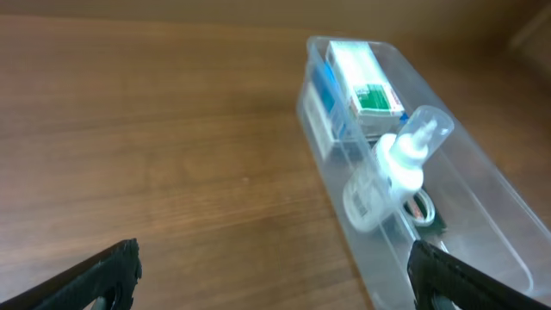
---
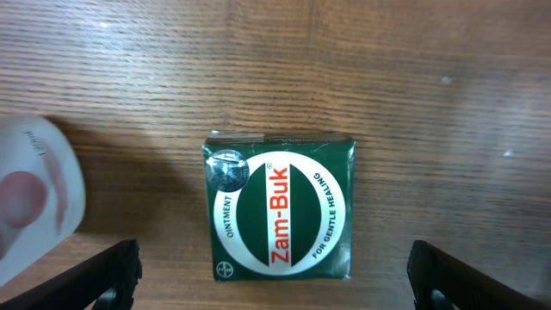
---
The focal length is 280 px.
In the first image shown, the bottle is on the right.
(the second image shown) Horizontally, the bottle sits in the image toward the left.
